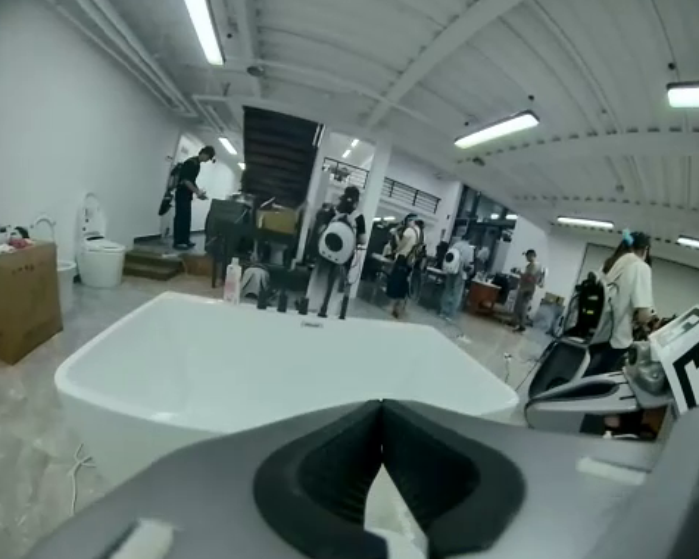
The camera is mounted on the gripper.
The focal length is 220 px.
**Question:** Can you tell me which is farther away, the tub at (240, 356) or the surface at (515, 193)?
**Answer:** My answer is the surface at (515, 193).

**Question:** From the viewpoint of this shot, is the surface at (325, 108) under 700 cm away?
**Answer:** yes

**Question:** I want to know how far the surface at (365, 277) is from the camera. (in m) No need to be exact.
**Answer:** Around 4.01 m.

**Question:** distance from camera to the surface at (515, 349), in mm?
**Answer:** I'd estimate 2804 mm.

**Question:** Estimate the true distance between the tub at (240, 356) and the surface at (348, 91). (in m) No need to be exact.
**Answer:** It's about 3.40 m.

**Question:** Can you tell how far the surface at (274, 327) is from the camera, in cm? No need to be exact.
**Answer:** About 100 cm from the camera.

